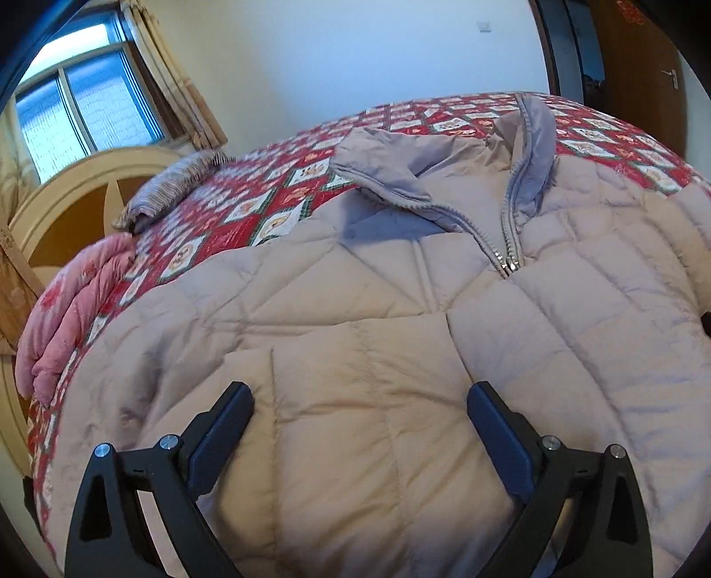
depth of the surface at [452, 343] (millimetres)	111
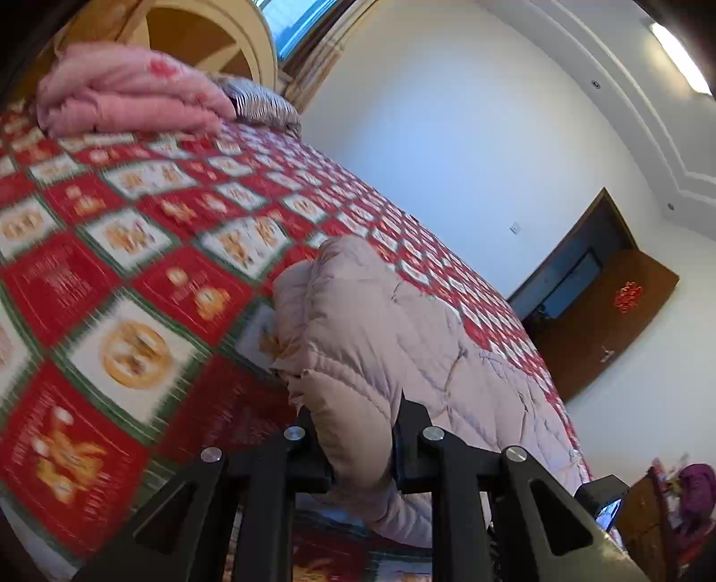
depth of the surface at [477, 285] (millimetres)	1106
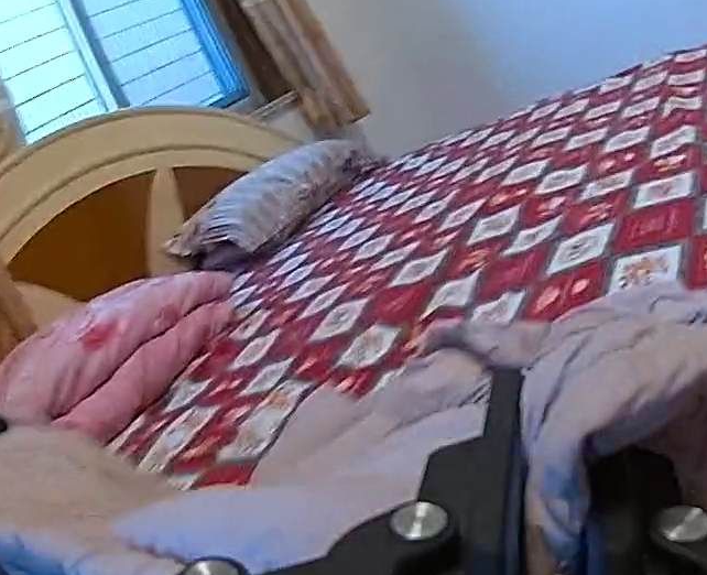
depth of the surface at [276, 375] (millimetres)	976
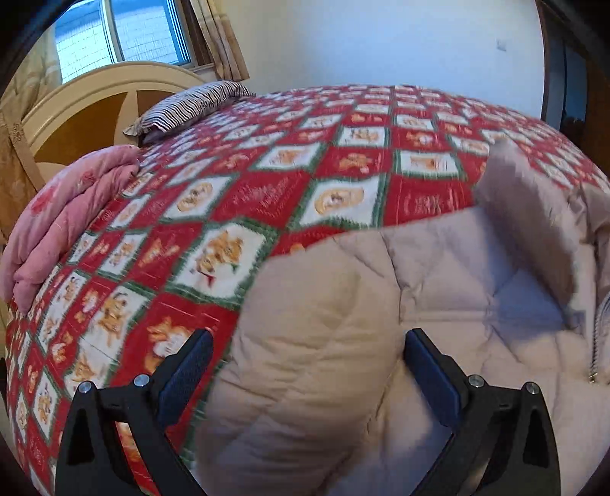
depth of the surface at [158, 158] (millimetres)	553
